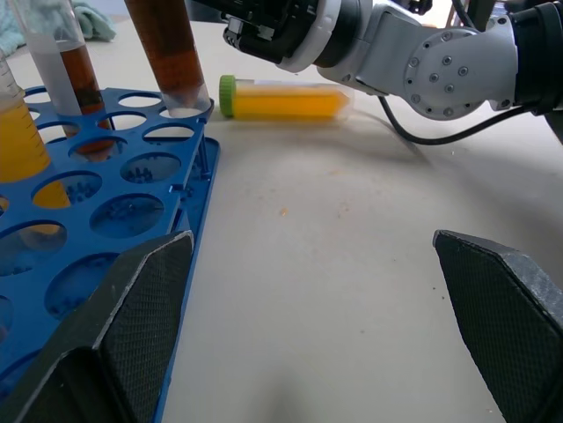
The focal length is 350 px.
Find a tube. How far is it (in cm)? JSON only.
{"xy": [161, 13], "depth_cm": 17.9}
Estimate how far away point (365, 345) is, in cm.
14.5
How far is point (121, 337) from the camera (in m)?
0.060
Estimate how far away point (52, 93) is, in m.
0.201
